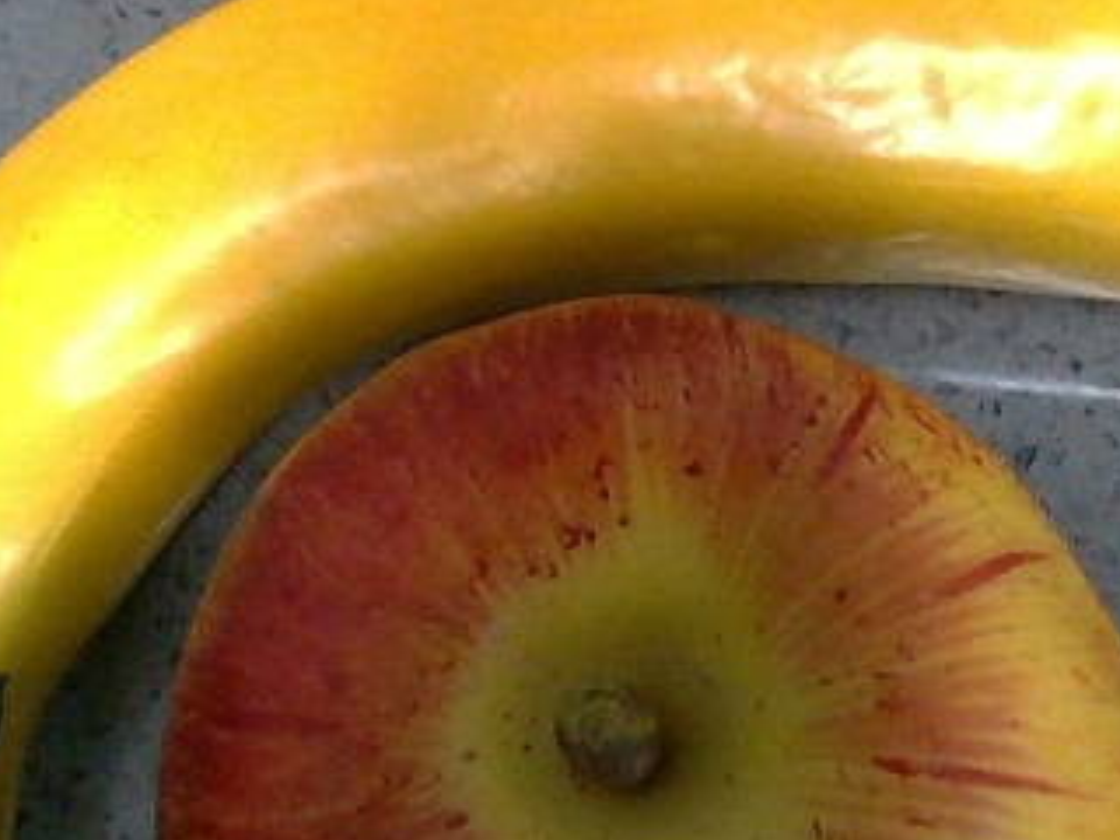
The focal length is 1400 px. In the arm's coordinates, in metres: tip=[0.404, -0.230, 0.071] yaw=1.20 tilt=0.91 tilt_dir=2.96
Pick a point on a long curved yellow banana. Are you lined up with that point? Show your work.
Long curved yellow banana: at (698, 131)
Where the gripper would land if it went straight down: (534, 584)
Offset right in the picture ~ 0.014 m
Offset up in the picture ~ 0.042 m
Picture right, in the arm's axes = (cos(yaw), sin(yaw)) = (cos(1.20), sin(1.20)) = (0.362, 0.932)
Picture up, in the arm's axes = (-sin(yaw), cos(yaw)) = (-0.932, 0.362)
Move = offset right * picture right + offset up * picture up = 0.014 * (0.362, 0.932) + 0.042 * (-0.932, 0.362) = (-0.034, 0.028) m
New position = tip + move = (0.404, -0.230) + (-0.034, 0.028) = (0.370, -0.202) m
Distance to move = sqrt((-0.034)**2 + 0.028**2) = 0.044 m
Lined up (within 0.02 m)? 0.044 >= 0.02, so no
